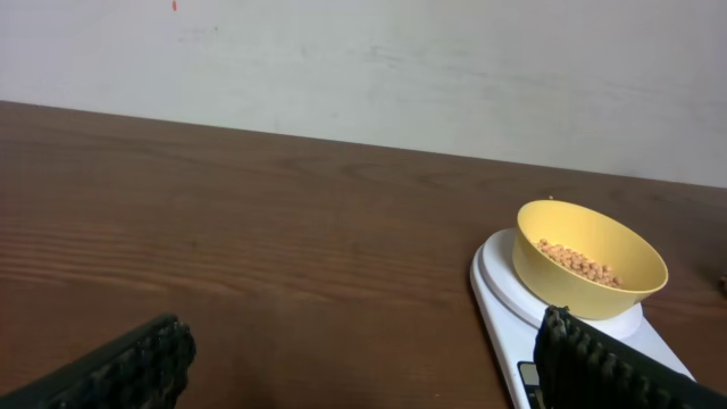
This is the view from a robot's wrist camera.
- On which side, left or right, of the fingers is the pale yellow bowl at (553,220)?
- right
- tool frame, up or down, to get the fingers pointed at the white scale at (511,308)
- You'd move down.
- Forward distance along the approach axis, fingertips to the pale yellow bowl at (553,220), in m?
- 0.248 m forward.
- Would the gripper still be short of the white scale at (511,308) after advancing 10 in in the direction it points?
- No
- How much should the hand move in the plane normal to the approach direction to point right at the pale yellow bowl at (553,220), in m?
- You'd move 0.184 m right and 0.101 m down.
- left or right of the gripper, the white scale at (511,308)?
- I'd say right.
